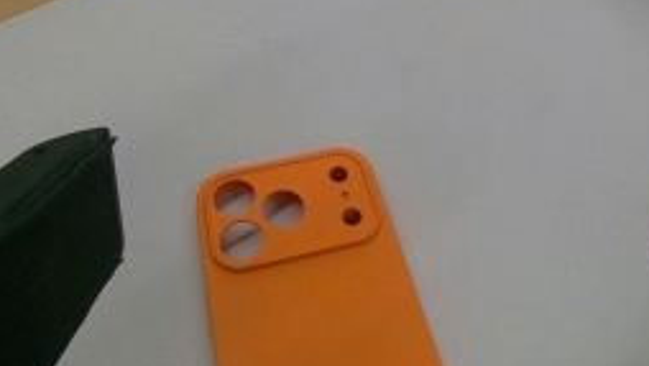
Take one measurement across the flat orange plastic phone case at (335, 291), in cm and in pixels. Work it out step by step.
Actual size ≈ 7.4 cm
Opposite edges: (207, 310), (409, 281)
Size in the image = sqrt((409 - 207)^2 + (310 - 281)^2) = 204 px
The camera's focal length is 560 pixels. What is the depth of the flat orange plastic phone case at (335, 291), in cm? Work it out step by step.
Distance = focal length * actual size / size in the image = 560 * 7.4 / 204 = 20.3 cm
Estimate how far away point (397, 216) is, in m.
0.232
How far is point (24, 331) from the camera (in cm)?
6.6
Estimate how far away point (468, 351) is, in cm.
19.9
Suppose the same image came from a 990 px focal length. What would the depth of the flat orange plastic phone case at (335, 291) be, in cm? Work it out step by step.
Distance = focal length * actual size / size in the image = 990 * 7.4 / 204 = 35.9 cm
